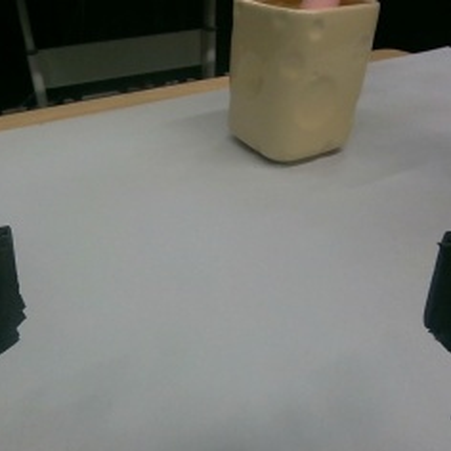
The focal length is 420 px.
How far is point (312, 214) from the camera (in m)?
0.276
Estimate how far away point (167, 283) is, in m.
0.225
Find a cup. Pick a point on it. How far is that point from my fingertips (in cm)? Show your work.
Where the fingertips would meet: pixel (218, 257), depth ≈ 11.4 cm
Cup: pixel (302, 81), depth ≈ 28.4 cm
Forward = object depth - fingertip depth = 28.4 - 11.4 = 17.0 cm
Right of the fingertips ≈ 7.2 cm
Down from the fingertips ≈ -11.0 cm
Straight-line distance = √(forward² + right² + down²) = √(17.0² + 7.2² + (-11.0)²) = 21.5 cm
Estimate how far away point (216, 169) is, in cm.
32.7
